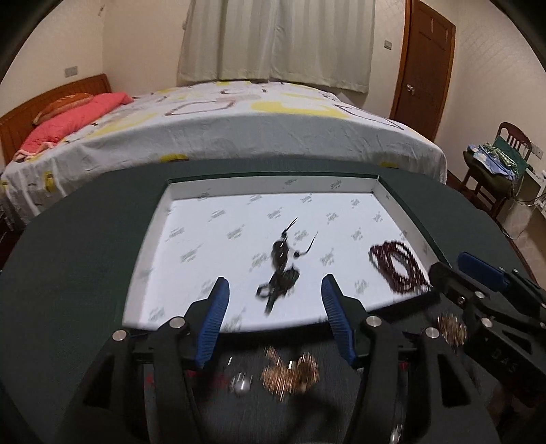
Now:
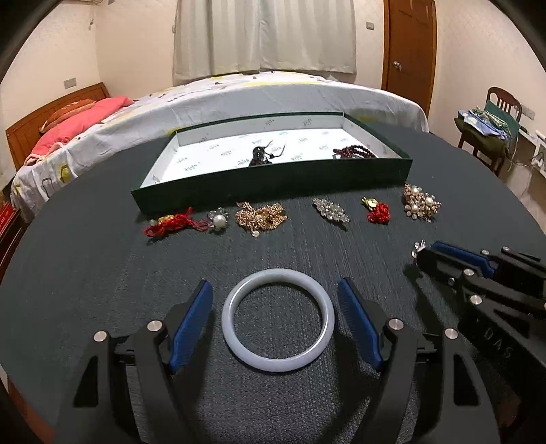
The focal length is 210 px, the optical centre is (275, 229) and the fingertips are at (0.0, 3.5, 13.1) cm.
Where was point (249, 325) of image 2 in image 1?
out of view
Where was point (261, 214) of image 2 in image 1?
[290, 377]
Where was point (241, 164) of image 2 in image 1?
[257, 266]
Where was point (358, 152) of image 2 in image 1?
[398, 252]
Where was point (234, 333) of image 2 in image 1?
out of view
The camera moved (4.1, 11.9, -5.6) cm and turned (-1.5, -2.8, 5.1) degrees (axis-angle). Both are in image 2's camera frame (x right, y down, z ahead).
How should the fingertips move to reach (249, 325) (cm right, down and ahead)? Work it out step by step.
Same point in image 1: out of view, so can't triangulate
Estimated depth ≈ 12.1 cm
Right of the camera ≈ -1.7 cm
Down from the camera ≈ 6.0 cm
From the fingertips = (right, down, depth) - fingertips = (-1.7, 6.0, 12.1) - (0.0, 3.5, 13.1) = (-1.7, 2.5, -1.0) cm
Between the fingers? no
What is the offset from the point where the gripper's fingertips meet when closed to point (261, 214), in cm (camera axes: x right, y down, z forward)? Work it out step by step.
Same point in image 1: (290, 377)
Lens distortion: too large to triangulate
Estimated depth ≈ 18.6 cm
Right of the camera = (x - centre x) · depth / focal length = (261 - 275) · 18.6 / 210 = -1.2 cm
Down from the camera = (y - centre y) · depth / focal length = (214 - 229) · 18.6 / 210 = -1.3 cm
From the fingertips = (right, down, depth) - fingertips = (-1.2, -1.3, 18.6) - (0.0, 3.5, 13.1) = (-1.2, -4.8, 5.5) cm
Between the fingers? no
